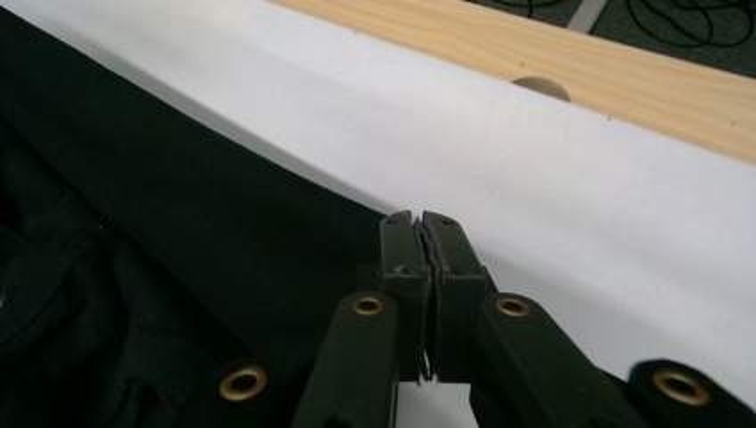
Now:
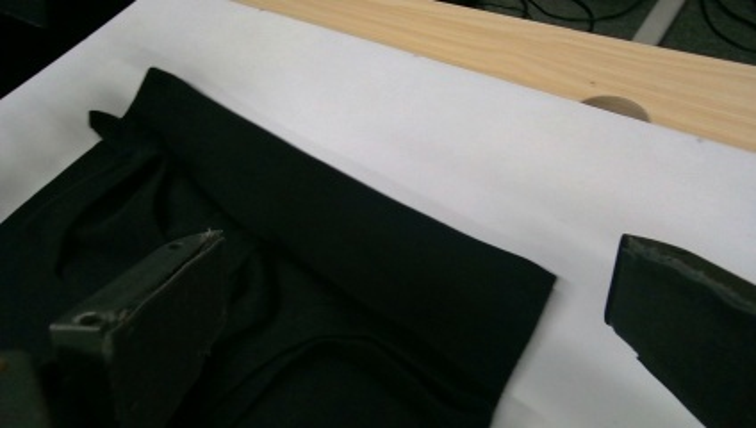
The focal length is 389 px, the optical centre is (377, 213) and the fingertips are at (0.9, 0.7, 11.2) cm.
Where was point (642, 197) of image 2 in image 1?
[560, 170]
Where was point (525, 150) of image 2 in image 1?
[458, 127]
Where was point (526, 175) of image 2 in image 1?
[459, 151]
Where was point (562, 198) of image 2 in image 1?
[491, 173]
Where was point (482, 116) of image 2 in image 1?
[418, 94]
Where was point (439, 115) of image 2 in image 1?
[377, 92]
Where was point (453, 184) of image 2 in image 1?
[389, 161]
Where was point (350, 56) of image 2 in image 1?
[288, 31]
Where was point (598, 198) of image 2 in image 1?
[522, 172]
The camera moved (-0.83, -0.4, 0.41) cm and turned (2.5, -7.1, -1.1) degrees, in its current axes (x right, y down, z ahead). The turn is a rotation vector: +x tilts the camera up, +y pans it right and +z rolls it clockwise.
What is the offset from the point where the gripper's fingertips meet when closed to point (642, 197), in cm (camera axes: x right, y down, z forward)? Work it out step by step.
In image 1: (560, 170)
Lens distortion: small, but the shift is too small to rely on once the turn is undone
Depth ≈ 20.9 cm
Right of the camera ≈ 14.4 cm
Down from the camera ≈ -0.9 cm
Offset = (right, down, depth) - fingertips = (14.4, -0.9, 20.9) - (0.9, 0.7, 11.2) = (13.5, -1.6, 9.7) cm
Would closing now pinch that exact spot? no
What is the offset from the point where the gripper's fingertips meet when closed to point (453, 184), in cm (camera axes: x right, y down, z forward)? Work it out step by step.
In image 1: (389, 161)
Lens distortion: small
With the camera's turn undone = (389, 161) rotated by (-2.5, 7.1, 1.1) degrees = (438, 178)
Disparity in x = 438 - 453 = -15 px
Pixels from centre = 438 - 377 = 61 px
Depth = (focal length · move right - pixels from centre · move ahead) / disparity = (389 · (-0.83) - 61 · 0.41) / (-15) = (-322.87 - 25.01) / (-15) = -347.88 / (-15) = 23.2 cm
Right of the camera = (x - centre x) · depth / focal length = (453 - 377) · 23.2 / 389 = 4.5 cm
Down from the camera = (y - centre y) · depth / focal length = (184 - 213) · 23.2 / 389 = -1.7 cm
Offset = (right, down, depth) - fingertips = (4.5, -1.7, 23.2) - (0.9, 0.7, 11.2) = (3.6, -2.4, 12.0) cm
Would closing now pinch that exact spot? no
